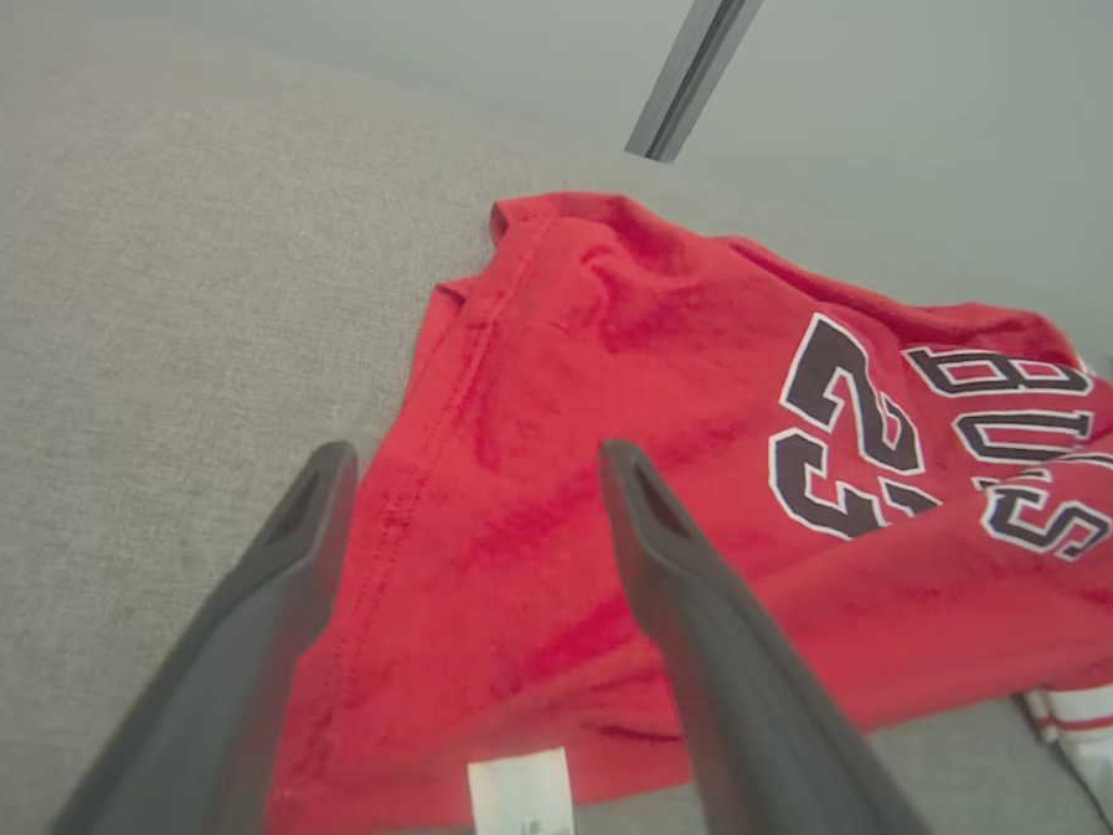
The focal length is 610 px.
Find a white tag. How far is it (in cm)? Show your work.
Pixel: (521, 792)
Endpoints: (472, 802), (570, 790)
Size in the image = √((570 − 472)² + (802 − 790)²) = 99 px
Physical size ≈ 2.5 cm
Depth = focal length × physical size ÷ size in the image = 610 × 2.5 ÷ 99 = 15.4 cm
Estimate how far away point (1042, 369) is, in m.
0.26
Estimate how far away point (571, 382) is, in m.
0.21
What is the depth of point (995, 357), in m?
0.27
